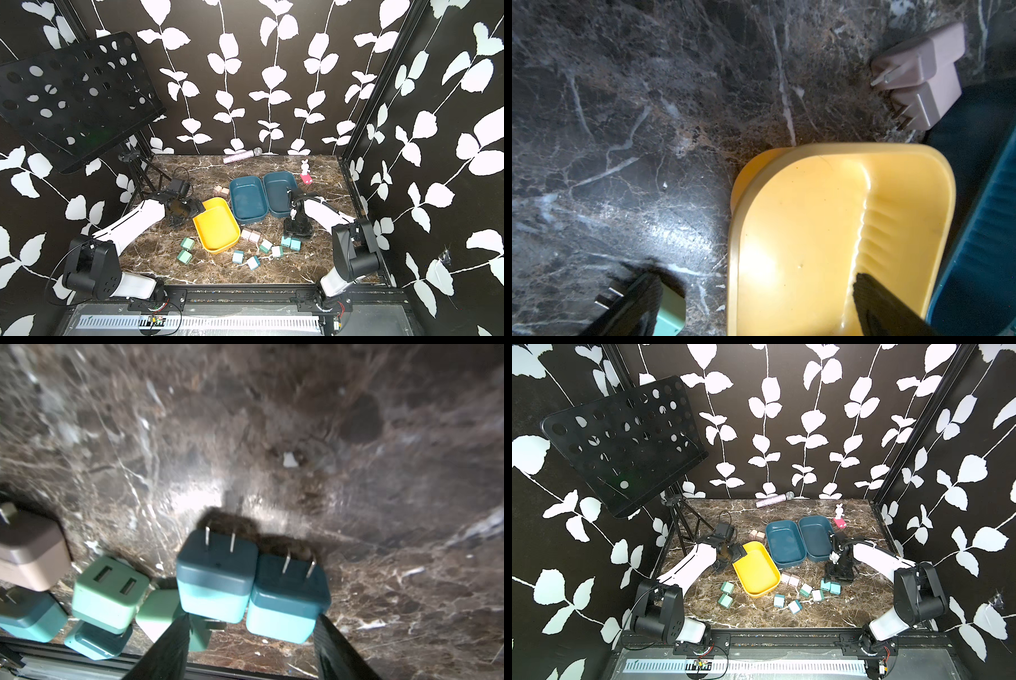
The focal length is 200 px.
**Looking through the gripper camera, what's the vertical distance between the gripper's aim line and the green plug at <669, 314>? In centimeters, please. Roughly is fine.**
7 down

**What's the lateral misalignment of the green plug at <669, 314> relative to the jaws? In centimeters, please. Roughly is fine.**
6 left

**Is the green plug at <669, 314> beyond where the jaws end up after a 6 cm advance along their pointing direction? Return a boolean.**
false

